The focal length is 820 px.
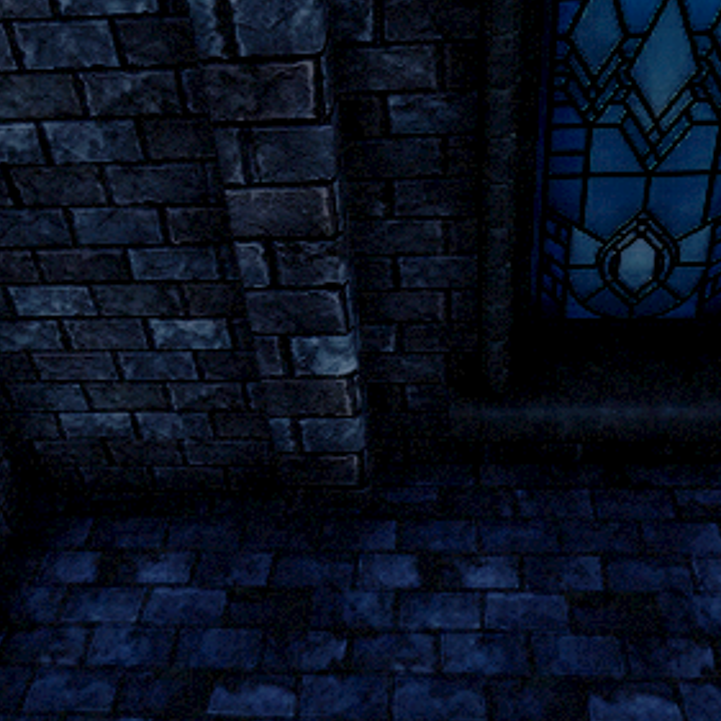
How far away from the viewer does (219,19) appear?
2555mm

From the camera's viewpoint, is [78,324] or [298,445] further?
[298,445]

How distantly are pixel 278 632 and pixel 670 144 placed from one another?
266cm

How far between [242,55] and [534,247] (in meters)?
1.66

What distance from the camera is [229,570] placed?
13.2 ft

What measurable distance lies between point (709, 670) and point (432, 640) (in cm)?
111

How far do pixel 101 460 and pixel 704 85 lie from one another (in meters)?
3.26

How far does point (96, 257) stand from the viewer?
132 inches

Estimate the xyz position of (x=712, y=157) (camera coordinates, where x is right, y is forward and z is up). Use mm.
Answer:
(1471, 3295, 860)

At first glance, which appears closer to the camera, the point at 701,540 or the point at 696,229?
the point at 696,229

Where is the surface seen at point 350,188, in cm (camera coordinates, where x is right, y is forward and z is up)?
(-4, 327, 72)

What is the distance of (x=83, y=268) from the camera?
3.40 meters

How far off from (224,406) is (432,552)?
1.18 meters

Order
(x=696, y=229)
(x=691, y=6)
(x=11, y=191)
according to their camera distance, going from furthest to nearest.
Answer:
(x=696, y=229) > (x=11, y=191) > (x=691, y=6)

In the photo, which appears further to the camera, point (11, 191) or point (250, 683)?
point (250, 683)

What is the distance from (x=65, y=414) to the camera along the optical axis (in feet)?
13.2

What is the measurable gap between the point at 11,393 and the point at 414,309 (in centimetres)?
192

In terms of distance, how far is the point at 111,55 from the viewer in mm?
2742

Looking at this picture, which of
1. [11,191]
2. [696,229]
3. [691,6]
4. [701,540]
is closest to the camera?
[691,6]

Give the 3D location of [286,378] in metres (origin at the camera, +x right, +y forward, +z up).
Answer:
(-0.32, 3.64, -0.05)

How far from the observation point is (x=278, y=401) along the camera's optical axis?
12.3 ft

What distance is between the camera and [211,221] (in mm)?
3189

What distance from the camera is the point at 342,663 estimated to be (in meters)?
3.65
